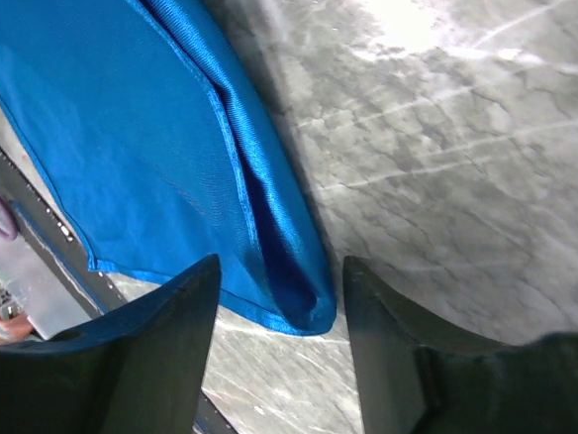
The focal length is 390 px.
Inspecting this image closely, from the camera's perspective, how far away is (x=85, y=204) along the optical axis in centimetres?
27.2

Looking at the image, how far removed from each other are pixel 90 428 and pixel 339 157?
0.323 feet

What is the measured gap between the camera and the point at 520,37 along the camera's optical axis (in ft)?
0.275

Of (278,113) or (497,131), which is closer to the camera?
(497,131)

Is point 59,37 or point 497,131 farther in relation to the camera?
point 59,37

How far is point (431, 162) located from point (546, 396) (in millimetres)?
86

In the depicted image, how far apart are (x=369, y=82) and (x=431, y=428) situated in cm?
8.7

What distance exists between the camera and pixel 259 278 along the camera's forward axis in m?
0.156

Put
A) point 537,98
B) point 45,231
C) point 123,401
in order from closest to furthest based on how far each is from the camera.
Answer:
point 123,401, point 537,98, point 45,231

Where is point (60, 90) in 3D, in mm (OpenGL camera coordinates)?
(-123, 68, -210)

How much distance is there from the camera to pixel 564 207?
95 millimetres

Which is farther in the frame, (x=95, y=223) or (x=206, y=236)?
(x=95, y=223)

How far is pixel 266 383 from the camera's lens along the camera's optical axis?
250mm

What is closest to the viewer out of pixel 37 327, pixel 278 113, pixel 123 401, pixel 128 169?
pixel 123 401

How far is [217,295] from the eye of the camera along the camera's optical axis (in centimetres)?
14.0

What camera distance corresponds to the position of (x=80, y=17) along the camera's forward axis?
0.164m

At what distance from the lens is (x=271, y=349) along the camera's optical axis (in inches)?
8.75

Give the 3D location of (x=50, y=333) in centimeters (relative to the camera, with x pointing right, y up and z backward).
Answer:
(-40.9, -20.0, -66.6)

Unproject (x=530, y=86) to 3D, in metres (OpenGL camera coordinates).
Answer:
(0.055, 0.030, -0.087)

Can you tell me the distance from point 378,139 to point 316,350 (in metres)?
0.120

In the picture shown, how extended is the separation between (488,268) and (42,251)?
0.429 metres

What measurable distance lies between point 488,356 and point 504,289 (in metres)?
0.088

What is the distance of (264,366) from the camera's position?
0.784 ft
